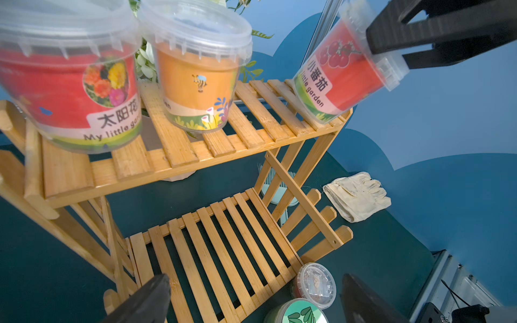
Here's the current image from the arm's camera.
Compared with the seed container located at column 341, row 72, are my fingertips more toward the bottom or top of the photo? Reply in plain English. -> The fingertips are nearer the bottom of the photo than the seed container located at column 341, row 72.
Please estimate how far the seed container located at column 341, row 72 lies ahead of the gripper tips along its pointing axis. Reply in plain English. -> Around 3.6 inches forward.
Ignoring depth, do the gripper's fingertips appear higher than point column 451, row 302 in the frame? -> Yes.
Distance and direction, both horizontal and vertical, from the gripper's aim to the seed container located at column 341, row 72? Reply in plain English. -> 2.6 inches right and 3.6 inches up should do it.
